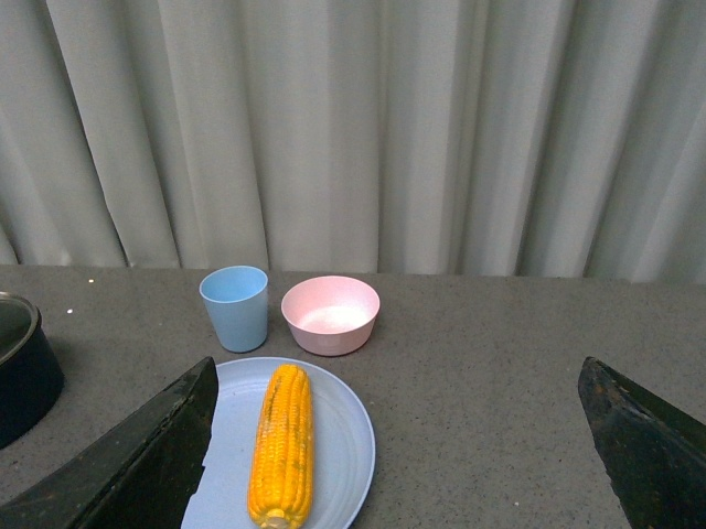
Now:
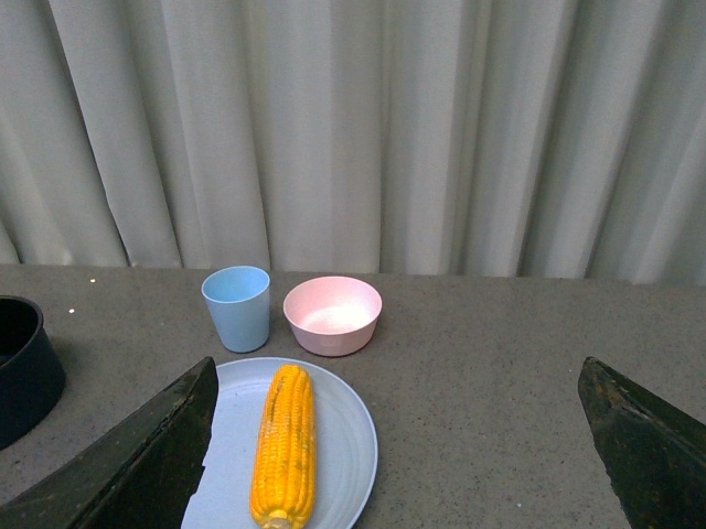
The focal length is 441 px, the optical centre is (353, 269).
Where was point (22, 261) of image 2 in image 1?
[20, 262]
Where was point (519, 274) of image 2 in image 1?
[517, 274]
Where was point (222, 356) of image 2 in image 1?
[220, 356]
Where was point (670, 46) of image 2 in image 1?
[667, 45]
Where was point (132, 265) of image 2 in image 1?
[131, 265]
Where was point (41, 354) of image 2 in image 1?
[39, 354]
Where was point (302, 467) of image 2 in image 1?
[300, 467]
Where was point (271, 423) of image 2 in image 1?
[269, 423]
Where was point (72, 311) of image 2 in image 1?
[70, 311]
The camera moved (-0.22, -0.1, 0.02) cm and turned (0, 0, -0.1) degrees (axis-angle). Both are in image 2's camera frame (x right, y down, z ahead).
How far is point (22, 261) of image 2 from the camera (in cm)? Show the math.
In image 1: (20, 262)
Lens distortion: small
Without the rotation = (20, 262) rotated by (0, 0, 0.1) degrees = (20, 261)
Parallax in x = 20 - 22 = -2 px, too small to triangulate
Estimated depth ≈ 73.7 cm
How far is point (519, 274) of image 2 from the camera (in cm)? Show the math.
In image 1: (517, 274)
Lens distortion: small
Without the rotation = (517, 274) rotated by (0, 0, 0.1) degrees = (517, 274)
Parallax in x = 517 - 519 = -2 px, too small to triangulate
Estimated depth ≈ 73.0 cm
